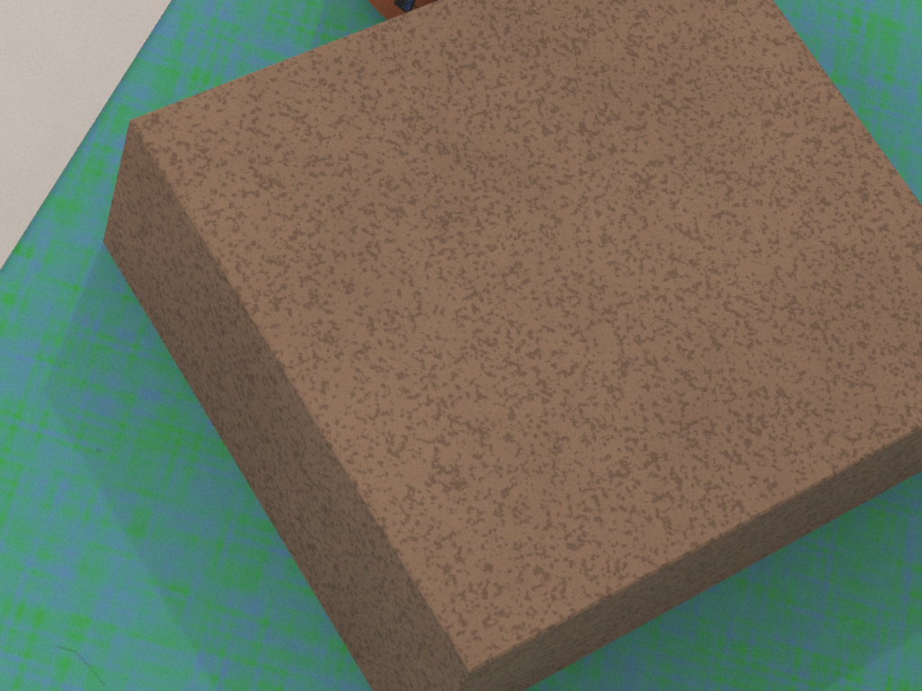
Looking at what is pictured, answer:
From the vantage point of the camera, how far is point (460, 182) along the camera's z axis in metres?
0.721

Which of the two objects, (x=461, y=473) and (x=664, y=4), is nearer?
(x=461, y=473)

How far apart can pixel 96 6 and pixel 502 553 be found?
26.6 centimetres

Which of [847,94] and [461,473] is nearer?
[461,473]

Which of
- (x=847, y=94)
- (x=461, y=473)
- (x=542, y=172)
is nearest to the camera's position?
(x=461, y=473)

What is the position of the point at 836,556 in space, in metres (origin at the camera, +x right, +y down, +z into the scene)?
(0.126, 0.071, 0.783)

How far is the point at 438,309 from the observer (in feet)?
2.293

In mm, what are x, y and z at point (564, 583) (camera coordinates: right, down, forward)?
(30, 68, 668)

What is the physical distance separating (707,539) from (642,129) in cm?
14.1

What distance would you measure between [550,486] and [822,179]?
0.496 ft

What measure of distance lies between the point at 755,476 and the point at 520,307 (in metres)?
0.087

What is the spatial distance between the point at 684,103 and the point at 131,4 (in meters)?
0.201

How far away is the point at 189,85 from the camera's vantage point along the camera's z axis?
806 millimetres

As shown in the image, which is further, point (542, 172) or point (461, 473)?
point (542, 172)

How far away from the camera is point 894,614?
779 mm

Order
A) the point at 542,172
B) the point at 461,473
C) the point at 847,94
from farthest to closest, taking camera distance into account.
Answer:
1. the point at 847,94
2. the point at 542,172
3. the point at 461,473

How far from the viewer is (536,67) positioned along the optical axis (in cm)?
74.8

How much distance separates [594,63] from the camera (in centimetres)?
75.5

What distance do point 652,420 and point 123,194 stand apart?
18.1 centimetres

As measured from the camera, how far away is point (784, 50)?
77.6 cm

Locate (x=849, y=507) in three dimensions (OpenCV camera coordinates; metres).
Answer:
(0.131, 0.055, 0.786)

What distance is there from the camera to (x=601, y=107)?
29.42 inches

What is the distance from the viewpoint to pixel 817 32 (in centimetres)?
88.4
